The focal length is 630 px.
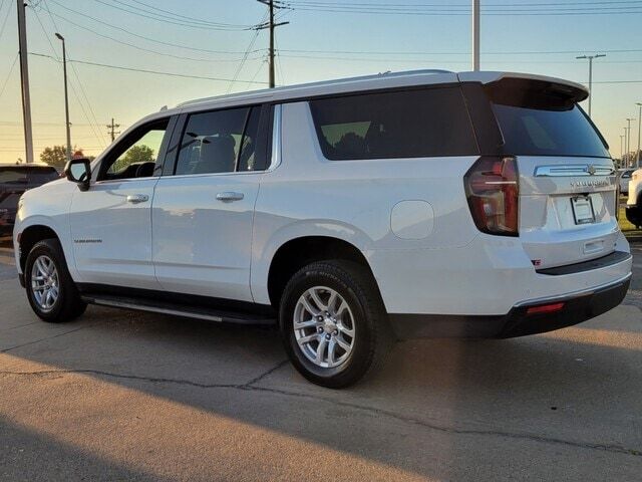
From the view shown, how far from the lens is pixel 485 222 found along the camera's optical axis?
350cm

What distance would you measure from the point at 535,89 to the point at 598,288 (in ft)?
4.27

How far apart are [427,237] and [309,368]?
1282mm

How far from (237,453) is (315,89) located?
246 centimetres

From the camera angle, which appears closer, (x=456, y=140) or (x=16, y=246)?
(x=456, y=140)

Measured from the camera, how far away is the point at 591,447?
3.26 metres

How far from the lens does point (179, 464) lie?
3.16 m

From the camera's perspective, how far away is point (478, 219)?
3.50 meters

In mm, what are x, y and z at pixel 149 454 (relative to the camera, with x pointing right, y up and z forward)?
(-894, -1115, 3277)

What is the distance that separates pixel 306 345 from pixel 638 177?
398 inches

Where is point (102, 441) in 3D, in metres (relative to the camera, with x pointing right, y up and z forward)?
(-1.20, -1.10, 3.44)

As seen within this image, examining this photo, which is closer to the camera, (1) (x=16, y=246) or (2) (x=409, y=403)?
(2) (x=409, y=403)

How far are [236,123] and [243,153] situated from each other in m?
0.30

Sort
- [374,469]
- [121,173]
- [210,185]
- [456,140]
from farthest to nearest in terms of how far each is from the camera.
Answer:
[121,173]
[210,185]
[456,140]
[374,469]

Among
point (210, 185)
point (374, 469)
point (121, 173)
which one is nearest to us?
point (374, 469)

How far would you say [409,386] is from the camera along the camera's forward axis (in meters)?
4.22

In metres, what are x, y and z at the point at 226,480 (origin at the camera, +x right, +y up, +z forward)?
(-0.45, -1.15, 3.00)

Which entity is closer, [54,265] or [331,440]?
[331,440]

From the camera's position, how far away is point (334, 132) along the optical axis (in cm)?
424

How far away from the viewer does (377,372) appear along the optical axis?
4.29 metres

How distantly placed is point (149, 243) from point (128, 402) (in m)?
1.50

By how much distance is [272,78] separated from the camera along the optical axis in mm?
36938

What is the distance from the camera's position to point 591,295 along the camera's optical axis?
378 cm
